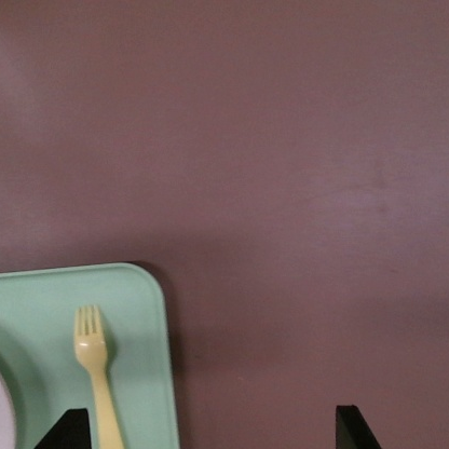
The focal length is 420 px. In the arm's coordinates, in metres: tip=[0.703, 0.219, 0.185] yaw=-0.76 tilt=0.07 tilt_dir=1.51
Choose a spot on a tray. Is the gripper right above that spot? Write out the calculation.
Tray: pixel (16, 315)
Going straight down, the gripper lands at: (237, 318)
Offset right in the picture ≈ -0.187 m
Offset up in the picture ≈ 0.005 m
Picture right, in the arm's axes = (cos(yaw), sin(yaw)) = (cos(-0.76), sin(-0.76)) = (0.725, -0.689)
Picture up, in the arm's axes = (-sin(yaw), cos(yaw)) = (0.689, 0.725)
Move = offset right · picture right + offset up · picture up = -0.187 · (0.725, -0.689) + 0.005 · (0.689, 0.725) = (-0.132, 0.132) m
Goal = tip + move = (0.703, 0.219) + (-0.132, 0.132) = (0.571, 0.351) m
Length of the move = √((-0.132)² + 0.132²) = 0.187 m
Lined up (within 0.02 m)? 0.187 ≥ 0.02, so no
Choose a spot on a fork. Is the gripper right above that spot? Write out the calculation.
Fork: pixel (89, 334)
Going straight down, the gripper lands at: (237, 318)
Offset right in the picture ≈ -0.124 m
Offset up in the picture ≈ -0.010 m
Picture right, in the arm's axes = (cos(yaw), sin(yaw)) = (cos(-0.76), sin(-0.76)) = (0.725, -0.689)
Picture up, in the arm's axes = (-sin(yaw), cos(yaw)) = (0.689, 0.725)
Move = offset right · picture right + offset up · picture up = -0.124 · (0.725, -0.689) + (-0.010) · (0.689, 0.725) = (-0.097, 0.078) m
Goal = tip + move = (0.703, 0.219) + (-0.097, 0.078) = (0.606, 0.297) m
Length of the move = √((-0.097)² + 0.078²) = 0.124 m
Lined up (within 0.02 m)? 0.124 ≥ 0.02, so no
